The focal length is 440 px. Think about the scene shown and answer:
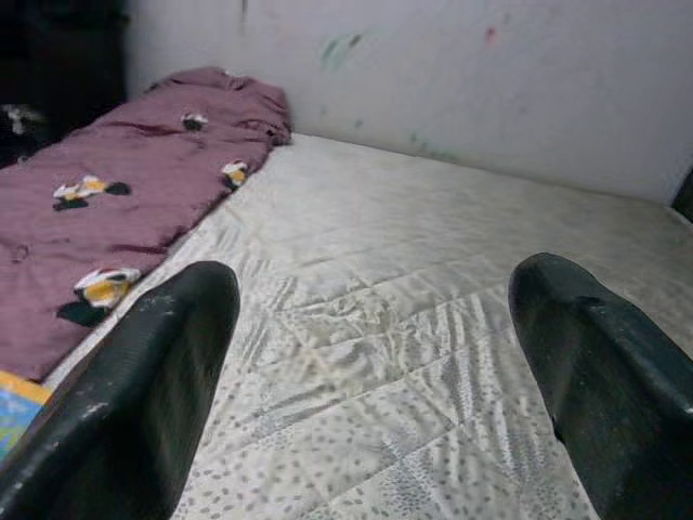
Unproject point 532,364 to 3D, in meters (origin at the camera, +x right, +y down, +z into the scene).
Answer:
(0.038, 0.021, 0.091)

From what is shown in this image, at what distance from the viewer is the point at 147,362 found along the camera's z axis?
0.062 metres

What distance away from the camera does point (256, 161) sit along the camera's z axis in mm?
1081

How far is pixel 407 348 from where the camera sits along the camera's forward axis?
0.631 metres

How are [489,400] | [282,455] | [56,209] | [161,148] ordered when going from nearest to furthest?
[282,455] < [489,400] < [56,209] < [161,148]

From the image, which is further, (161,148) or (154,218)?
(161,148)

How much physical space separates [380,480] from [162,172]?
2.515 feet

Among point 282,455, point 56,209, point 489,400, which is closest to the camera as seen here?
point 282,455

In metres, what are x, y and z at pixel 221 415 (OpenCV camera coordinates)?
(-0.143, 0.172, 0.493)

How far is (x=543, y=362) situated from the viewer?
0.086m

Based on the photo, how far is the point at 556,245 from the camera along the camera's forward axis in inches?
39.03

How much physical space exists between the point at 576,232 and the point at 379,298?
63.0 cm

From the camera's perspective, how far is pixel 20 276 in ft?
1.967

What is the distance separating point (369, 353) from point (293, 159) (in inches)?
28.34

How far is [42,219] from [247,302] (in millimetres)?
387

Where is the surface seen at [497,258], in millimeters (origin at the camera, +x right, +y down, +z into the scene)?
(304, -7, 896)

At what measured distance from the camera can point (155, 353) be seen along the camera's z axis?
6.3cm

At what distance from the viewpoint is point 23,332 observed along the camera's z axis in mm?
518

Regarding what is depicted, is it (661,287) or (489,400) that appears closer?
(489,400)

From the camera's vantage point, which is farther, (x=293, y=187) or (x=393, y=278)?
(x=293, y=187)

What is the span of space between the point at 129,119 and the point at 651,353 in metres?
1.228

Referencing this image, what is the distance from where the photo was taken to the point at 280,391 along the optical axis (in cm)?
53.3

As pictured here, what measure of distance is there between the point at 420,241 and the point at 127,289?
0.549 metres
